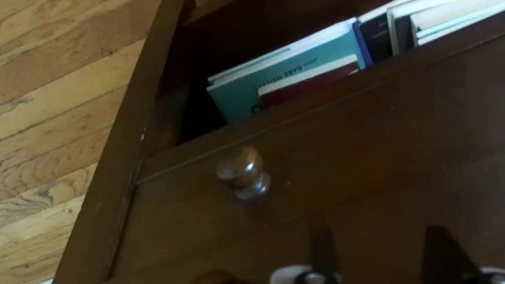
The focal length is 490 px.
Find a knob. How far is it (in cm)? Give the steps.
Location: (243, 171)
Endpoints: (233, 156), (258, 196)
Apparent size = sqrt((258 - 233)^2 + (196 - 156)^2) = 47 px
Physical size: about 2.5 cm
Depth = focal length * physical size / apparent size = 490 * 2.5 / 47 = 26.1 cm
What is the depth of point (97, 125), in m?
0.836
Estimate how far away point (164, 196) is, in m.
0.309
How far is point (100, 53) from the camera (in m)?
0.747
